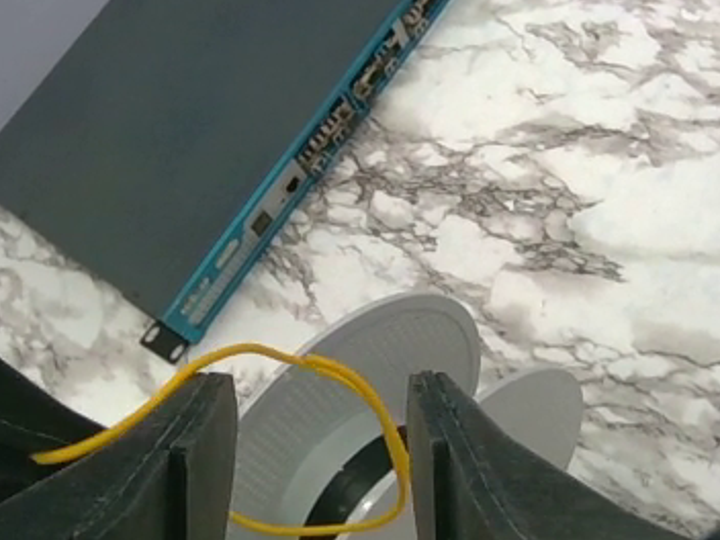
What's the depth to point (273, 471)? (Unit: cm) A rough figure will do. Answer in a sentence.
From the lens, point (273, 471) is about 33 centimetres away.
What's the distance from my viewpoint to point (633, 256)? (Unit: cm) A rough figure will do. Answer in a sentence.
Point (633, 256) lies at roughly 48 centimetres from the camera.
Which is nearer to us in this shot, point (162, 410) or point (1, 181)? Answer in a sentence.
Of point (162, 410) and point (1, 181), nearest the camera position is point (162, 410).
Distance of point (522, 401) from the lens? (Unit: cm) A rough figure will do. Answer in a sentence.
The camera is separated from point (522, 401) by 32 centimetres.
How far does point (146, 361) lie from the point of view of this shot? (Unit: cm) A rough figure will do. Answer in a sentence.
Point (146, 361) has a depth from the camera of 59 centimetres.
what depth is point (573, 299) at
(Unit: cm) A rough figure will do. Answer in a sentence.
Point (573, 299) lies at roughly 49 centimetres from the camera.
